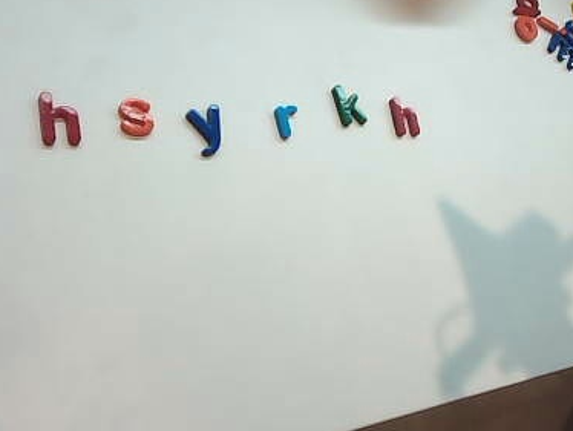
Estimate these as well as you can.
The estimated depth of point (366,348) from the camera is 47 cm.
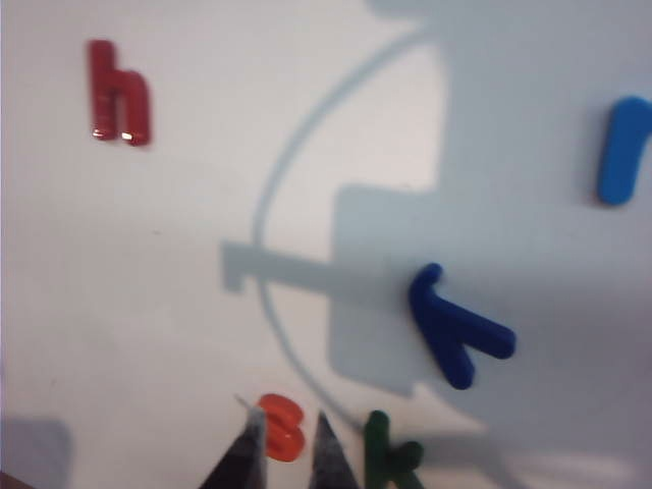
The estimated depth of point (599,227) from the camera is 11 cm.
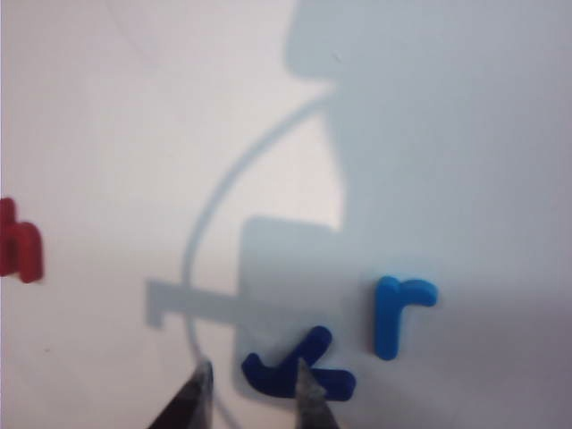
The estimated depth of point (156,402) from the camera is 15 cm.
